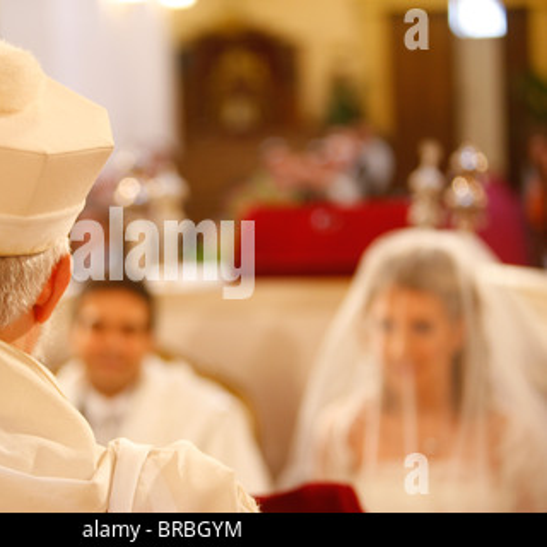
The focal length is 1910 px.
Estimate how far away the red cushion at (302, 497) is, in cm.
257.8
